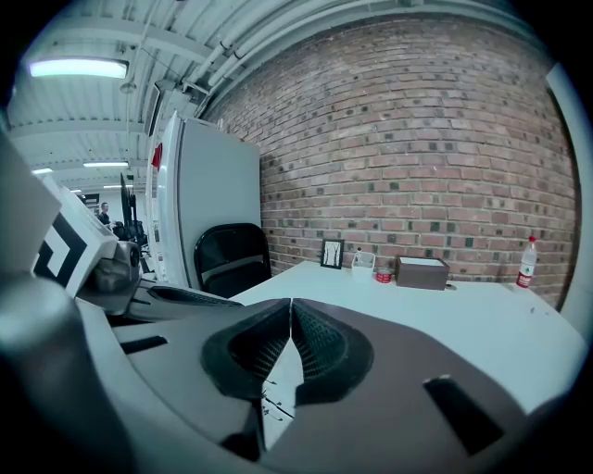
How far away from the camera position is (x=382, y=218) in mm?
578

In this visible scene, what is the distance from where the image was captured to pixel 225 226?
0.645m

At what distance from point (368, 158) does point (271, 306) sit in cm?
72.5

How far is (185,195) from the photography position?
513 millimetres

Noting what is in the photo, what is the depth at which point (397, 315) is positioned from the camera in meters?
0.309

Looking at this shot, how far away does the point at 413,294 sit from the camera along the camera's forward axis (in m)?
0.381

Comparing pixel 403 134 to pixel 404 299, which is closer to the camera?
pixel 404 299

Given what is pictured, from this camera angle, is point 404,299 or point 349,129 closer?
point 404,299

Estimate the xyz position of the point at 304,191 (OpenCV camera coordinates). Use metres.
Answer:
(0.055, -0.240, 0.786)

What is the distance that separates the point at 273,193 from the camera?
918mm

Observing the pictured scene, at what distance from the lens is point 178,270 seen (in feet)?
1.638

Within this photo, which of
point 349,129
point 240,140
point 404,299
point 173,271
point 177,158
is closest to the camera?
point 404,299

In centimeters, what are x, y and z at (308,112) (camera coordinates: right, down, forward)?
(8.1, -73.4, 69.6)

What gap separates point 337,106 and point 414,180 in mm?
566

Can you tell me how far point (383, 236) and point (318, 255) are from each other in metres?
0.360

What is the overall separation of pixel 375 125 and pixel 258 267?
99.8 centimetres

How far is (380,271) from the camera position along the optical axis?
1.709 feet

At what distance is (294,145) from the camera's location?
0.784 metres

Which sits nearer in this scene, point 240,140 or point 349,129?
point 349,129

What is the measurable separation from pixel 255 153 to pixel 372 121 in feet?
2.315

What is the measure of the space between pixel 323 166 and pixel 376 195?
1.032ft

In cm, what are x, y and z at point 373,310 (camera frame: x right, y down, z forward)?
(23.5, 23.3, 35.1)

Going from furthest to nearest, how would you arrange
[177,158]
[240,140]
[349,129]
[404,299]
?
[240,140] → [349,129] → [177,158] → [404,299]
